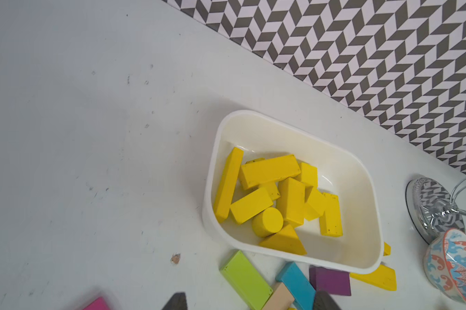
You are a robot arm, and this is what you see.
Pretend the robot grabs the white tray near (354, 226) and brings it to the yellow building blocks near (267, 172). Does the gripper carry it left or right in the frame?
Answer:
Left
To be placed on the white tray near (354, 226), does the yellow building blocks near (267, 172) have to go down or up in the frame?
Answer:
Down
